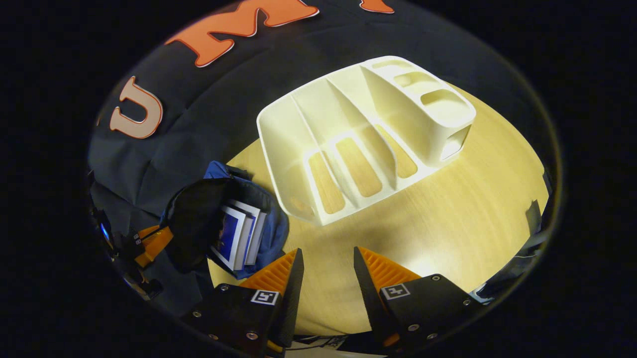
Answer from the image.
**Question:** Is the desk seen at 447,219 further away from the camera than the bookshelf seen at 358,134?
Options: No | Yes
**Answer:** No

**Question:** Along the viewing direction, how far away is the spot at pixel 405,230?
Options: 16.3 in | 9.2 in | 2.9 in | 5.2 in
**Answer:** 9.2 in

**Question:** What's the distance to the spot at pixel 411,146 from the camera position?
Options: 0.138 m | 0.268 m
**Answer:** 0.268 m

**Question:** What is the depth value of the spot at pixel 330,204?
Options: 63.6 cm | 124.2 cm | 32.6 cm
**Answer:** 32.6 cm

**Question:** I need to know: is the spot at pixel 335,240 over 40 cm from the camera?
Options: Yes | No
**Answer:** No

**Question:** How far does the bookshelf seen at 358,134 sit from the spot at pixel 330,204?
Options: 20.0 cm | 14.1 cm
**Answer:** 20.0 cm

